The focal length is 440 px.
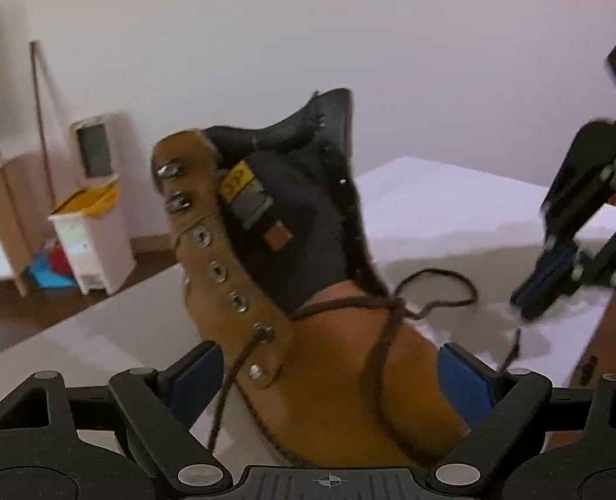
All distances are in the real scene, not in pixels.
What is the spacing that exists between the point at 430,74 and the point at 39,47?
170.9cm

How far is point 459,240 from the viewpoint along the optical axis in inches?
18.04

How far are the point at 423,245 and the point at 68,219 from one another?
1.537 m

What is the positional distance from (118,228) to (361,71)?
3.997 ft

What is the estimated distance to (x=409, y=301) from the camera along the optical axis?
375 millimetres

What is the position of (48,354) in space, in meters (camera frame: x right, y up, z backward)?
(-0.258, -0.104, -0.372)

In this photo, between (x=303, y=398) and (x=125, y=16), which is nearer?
(x=303, y=398)

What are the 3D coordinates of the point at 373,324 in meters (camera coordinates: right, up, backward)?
(0.037, -0.042, -0.243)

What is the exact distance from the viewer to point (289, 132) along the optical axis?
302 millimetres

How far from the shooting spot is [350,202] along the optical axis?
0.905 ft

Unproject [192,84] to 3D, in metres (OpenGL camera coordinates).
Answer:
(-0.474, 0.672, -1.662)

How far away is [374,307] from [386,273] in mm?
169

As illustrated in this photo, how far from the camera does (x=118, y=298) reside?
17.79 inches

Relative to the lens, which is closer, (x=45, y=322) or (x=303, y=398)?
(x=303, y=398)

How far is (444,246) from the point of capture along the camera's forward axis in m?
0.452

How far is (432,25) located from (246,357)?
1.710 m

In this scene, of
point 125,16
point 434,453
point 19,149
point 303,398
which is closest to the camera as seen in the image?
point 434,453

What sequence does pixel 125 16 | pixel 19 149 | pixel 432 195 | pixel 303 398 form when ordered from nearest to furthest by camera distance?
pixel 303 398 < pixel 432 195 < pixel 125 16 < pixel 19 149

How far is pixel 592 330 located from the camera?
0.306 meters

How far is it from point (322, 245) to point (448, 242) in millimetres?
227

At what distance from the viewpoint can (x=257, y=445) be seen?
0.263 metres

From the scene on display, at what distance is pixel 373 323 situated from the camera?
24.4 centimetres

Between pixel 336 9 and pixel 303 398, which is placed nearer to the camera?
pixel 303 398
